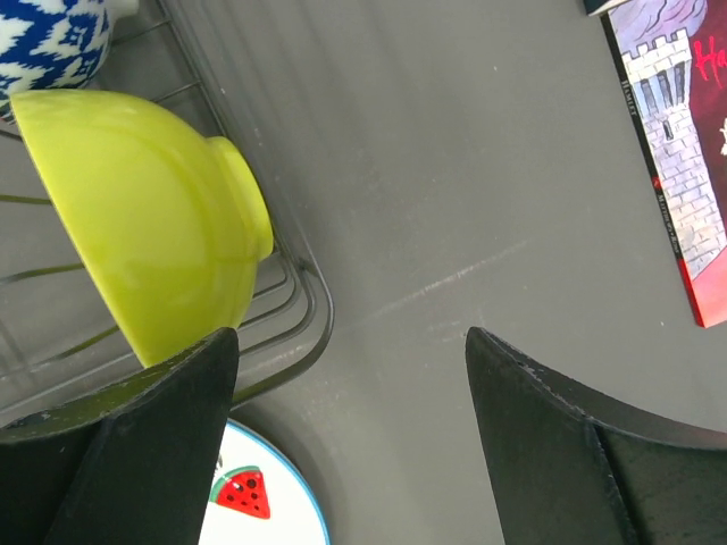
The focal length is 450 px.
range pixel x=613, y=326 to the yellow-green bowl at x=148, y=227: 26.5 cm
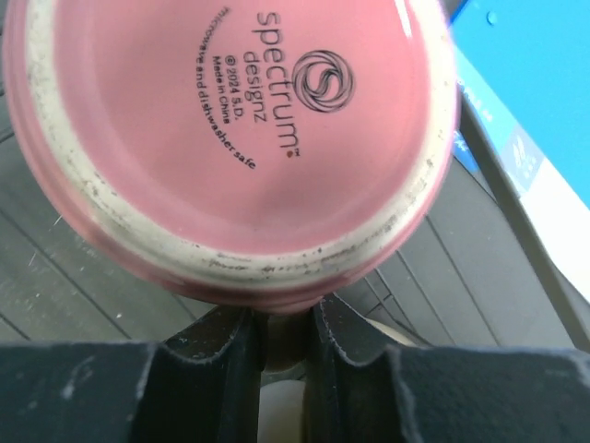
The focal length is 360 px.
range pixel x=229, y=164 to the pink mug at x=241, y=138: 0.5 cm
